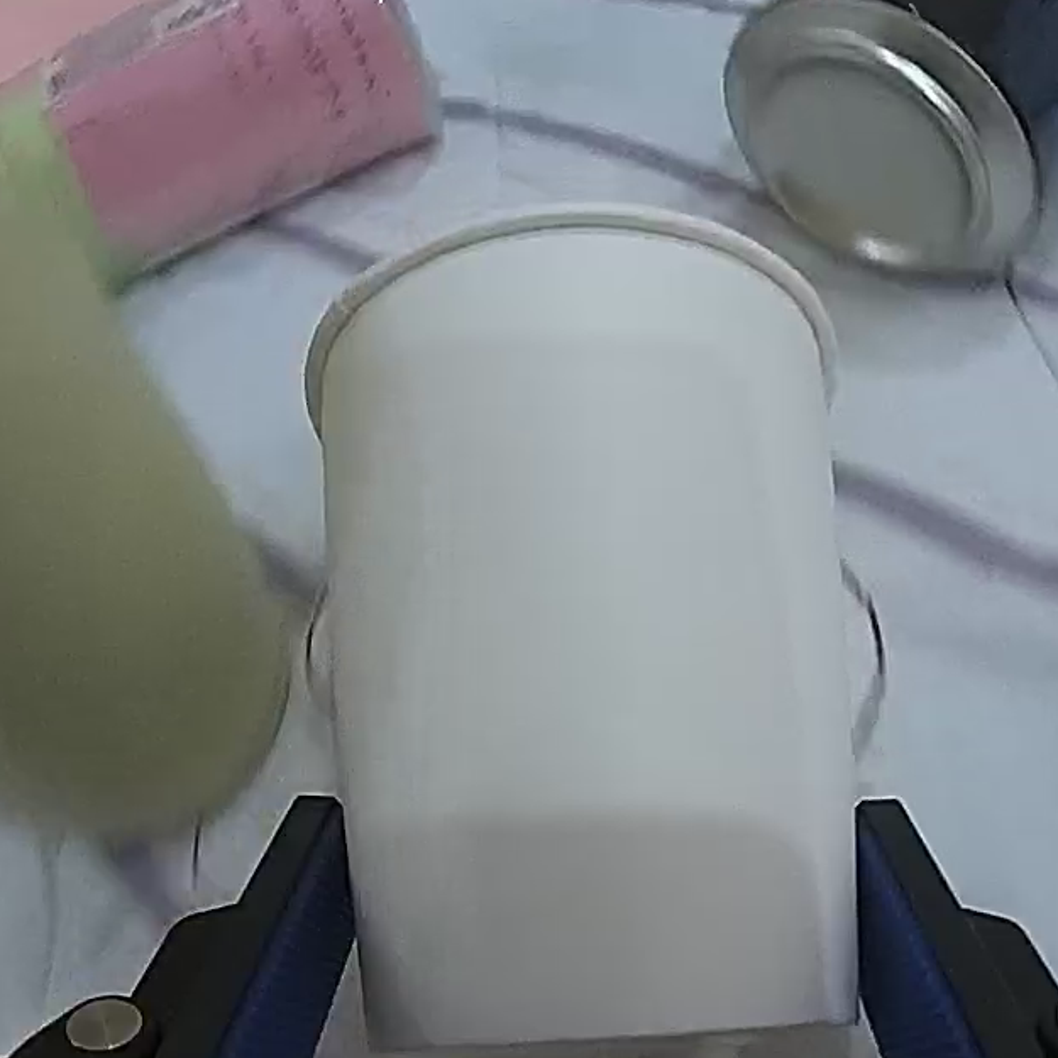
For the blue can and the white cup, which is farther from the camera? -> blue can
For a two-finger grasp, how wide is the white cup, in millimeters? Digits only. -> 56
